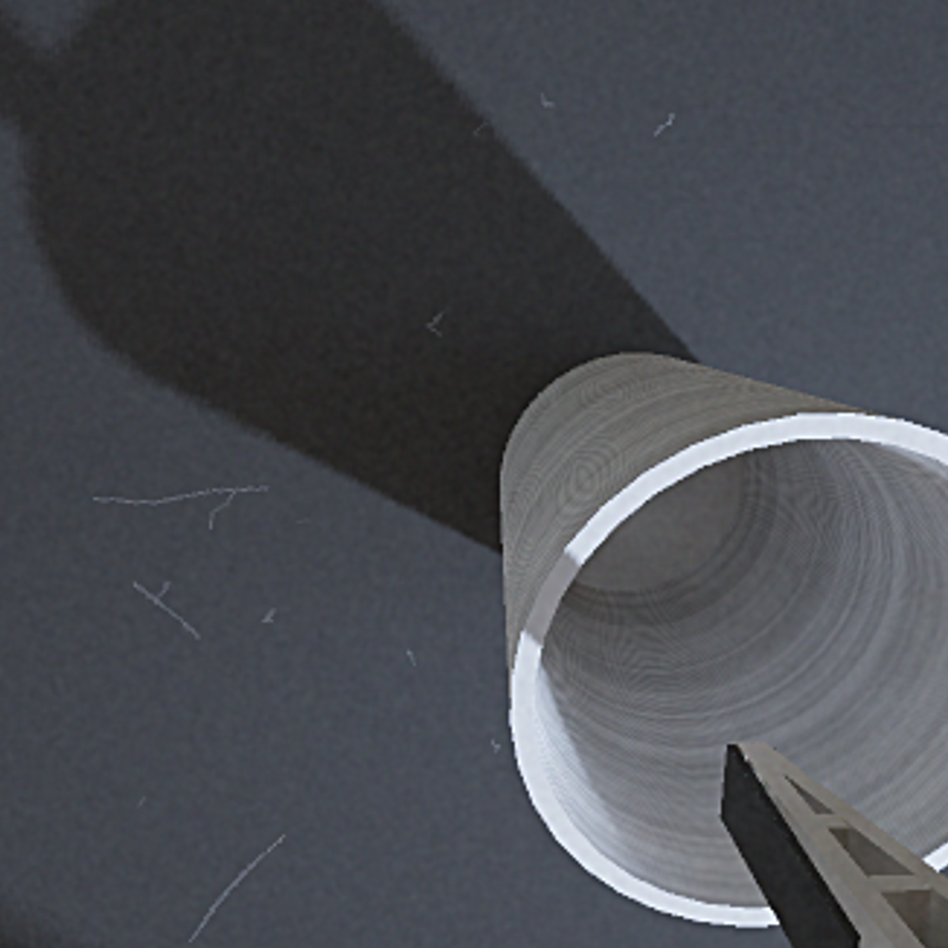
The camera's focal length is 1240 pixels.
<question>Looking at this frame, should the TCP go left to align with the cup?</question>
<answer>No</answer>
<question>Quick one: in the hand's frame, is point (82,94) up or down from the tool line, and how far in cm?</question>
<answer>7.7 cm up</answer>
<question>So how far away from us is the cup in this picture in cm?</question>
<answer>22.8 cm</answer>
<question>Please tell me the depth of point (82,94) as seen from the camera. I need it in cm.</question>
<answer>22.4 cm</answer>
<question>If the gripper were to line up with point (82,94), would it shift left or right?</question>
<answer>Left</answer>
